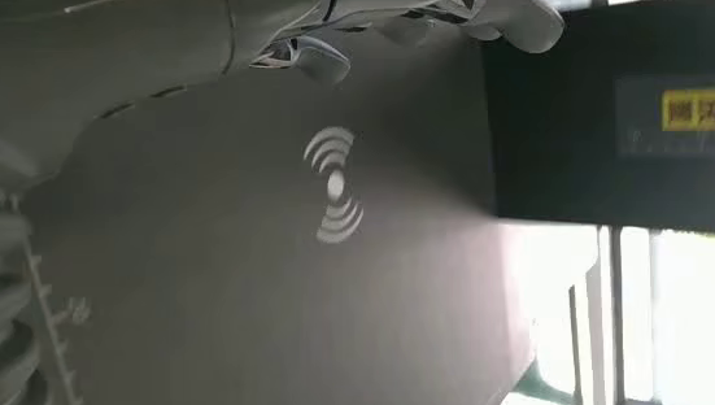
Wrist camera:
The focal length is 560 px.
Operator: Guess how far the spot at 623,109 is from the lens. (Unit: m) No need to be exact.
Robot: 0.33
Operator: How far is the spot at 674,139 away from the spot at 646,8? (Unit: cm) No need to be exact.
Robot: 8
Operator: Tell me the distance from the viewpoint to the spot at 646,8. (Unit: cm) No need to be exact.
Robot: 31
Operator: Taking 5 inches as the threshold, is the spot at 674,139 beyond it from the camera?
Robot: yes
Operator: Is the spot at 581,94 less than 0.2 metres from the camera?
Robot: no
